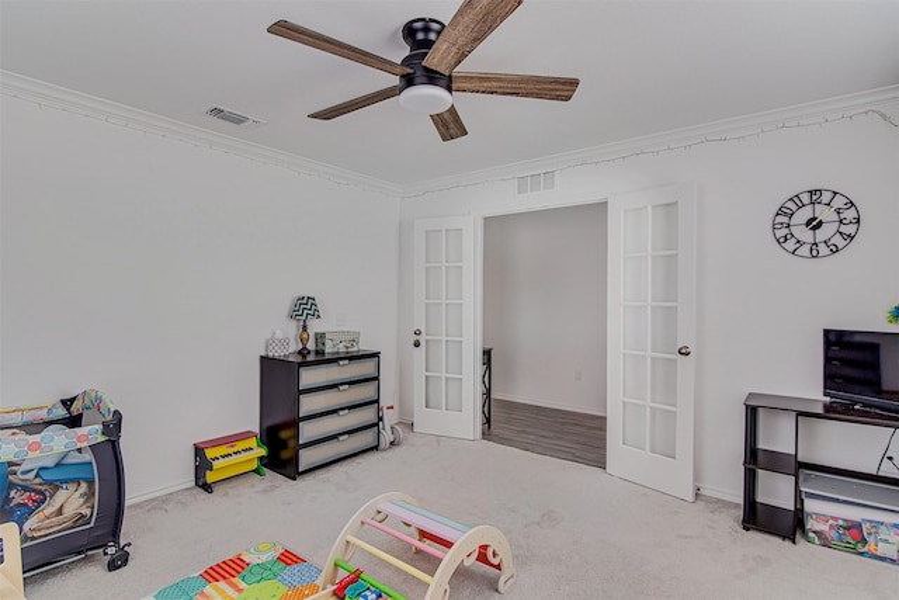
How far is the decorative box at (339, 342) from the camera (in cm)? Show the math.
Edges: (313, 342), (360, 341)
Actual size ≈ 40.0 cm
Size in the image = √((360 − 313)² + (342 − 341)²) = 47 px
Focal length ≈ 460 px
Depth = focal length × actual size ÷ size in the image = 460 × 40.0 ÷ 47 = 391.5 cm
